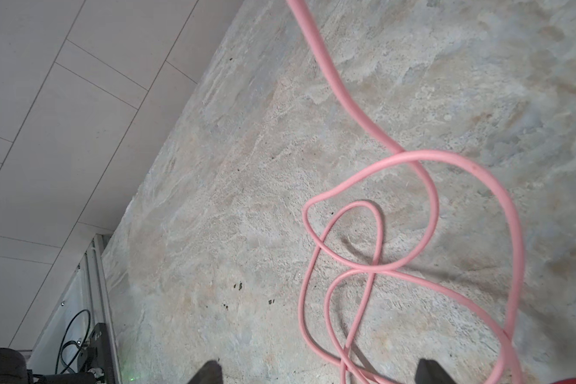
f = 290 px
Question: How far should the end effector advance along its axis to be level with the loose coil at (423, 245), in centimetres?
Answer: 10.1 centimetres.

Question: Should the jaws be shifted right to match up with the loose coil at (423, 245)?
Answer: Yes.

